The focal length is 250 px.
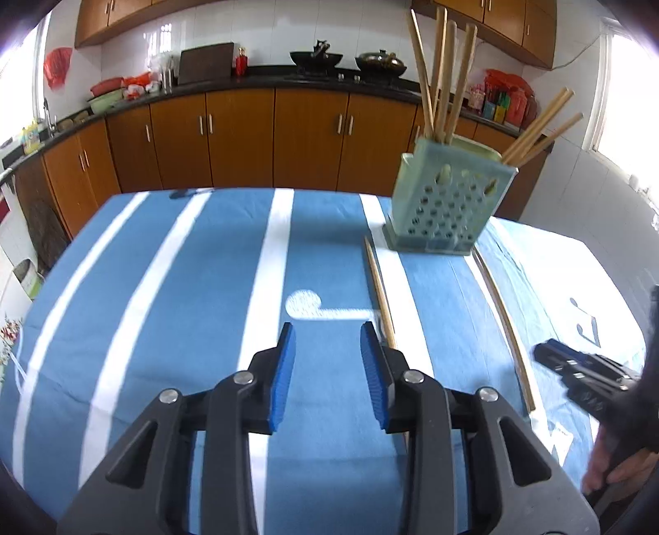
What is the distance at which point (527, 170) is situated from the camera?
1308 millimetres

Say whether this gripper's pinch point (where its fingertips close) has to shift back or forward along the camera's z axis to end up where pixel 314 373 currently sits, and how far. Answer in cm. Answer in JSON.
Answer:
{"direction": "forward", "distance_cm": 5.1}

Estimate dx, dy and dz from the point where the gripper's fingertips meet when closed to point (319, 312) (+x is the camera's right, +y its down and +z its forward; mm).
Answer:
(-8, 5, 93)

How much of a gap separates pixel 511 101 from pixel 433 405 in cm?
211.3

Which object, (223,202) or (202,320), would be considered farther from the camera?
(223,202)

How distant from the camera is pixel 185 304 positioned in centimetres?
20.9

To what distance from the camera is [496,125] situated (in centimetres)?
112.8

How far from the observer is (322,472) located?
12.7 cm

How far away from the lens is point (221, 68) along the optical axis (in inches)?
47.35

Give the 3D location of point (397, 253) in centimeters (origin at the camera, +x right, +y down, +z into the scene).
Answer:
(8.3, -1.8, 29.8)

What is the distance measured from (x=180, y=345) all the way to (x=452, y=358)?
23.8cm

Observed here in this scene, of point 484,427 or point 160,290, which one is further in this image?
point 160,290

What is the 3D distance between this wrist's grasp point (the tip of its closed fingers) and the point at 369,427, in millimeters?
88

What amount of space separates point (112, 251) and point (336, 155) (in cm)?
126.5

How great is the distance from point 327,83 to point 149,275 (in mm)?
1227

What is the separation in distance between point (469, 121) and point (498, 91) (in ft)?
2.33

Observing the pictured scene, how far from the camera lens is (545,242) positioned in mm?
405

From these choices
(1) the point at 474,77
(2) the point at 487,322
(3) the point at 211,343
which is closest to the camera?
(3) the point at 211,343

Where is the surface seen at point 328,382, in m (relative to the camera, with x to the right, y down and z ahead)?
(-0.001, 0.086, 0.177)

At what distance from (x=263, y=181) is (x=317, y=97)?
58.0cm

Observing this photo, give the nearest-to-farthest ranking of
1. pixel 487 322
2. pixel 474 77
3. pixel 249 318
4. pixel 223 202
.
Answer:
pixel 249 318
pixel 487 322
pixel 223 202
pixel 474 77

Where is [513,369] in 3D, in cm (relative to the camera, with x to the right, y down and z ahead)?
(18.7, 10.3, 19.1)

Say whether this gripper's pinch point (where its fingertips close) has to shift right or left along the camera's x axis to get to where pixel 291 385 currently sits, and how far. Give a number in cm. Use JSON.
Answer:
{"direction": "left", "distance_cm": 2.8}

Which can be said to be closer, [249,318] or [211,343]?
[211,343]

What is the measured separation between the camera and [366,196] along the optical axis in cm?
38.6

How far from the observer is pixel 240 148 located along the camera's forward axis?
1224 mm

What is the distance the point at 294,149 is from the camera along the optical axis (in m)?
1.26
